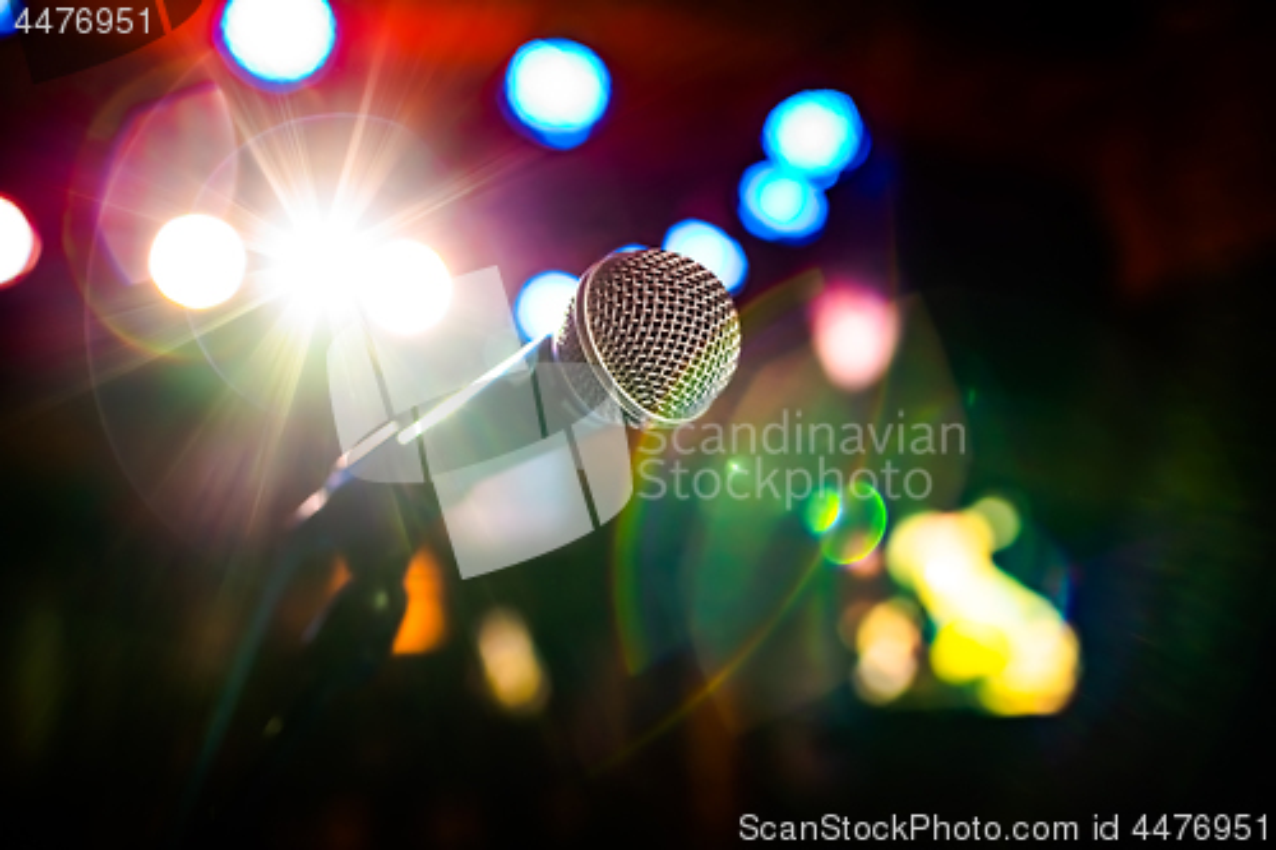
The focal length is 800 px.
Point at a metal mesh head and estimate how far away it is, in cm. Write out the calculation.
Pixel: (649, 335)
Edge pixels: (567, 310), (733, 363)
Size in pixels = sqrt((733 - 567)^2 + (363 - 310)^2) = 174 px
True size: about 5.1 cm
Depth = focal length * true size / size in pixels = 800 * 5.1 / 174 = 23.4 cm
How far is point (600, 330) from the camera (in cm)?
22.7
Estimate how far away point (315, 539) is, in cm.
21.0
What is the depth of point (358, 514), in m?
0.211
